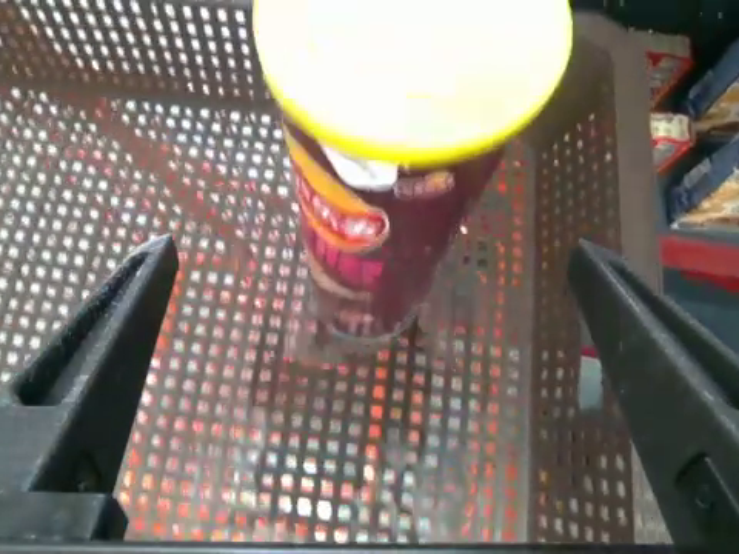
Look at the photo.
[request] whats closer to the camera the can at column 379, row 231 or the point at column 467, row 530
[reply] the can at column 379, row 231
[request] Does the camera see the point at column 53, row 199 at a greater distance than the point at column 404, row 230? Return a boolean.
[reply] true
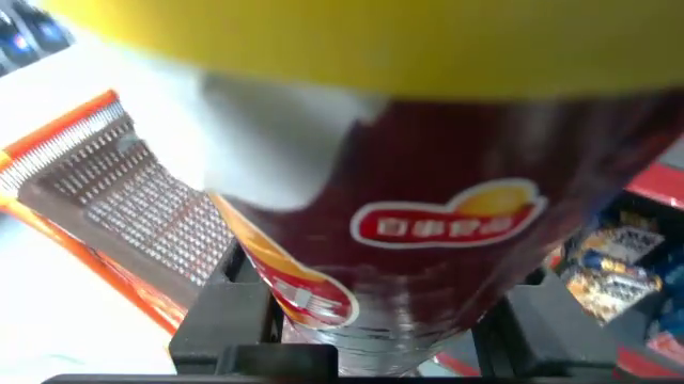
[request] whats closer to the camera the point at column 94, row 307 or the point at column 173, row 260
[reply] the point at column 173, row 260
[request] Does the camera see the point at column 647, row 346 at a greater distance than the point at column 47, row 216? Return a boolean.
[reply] true
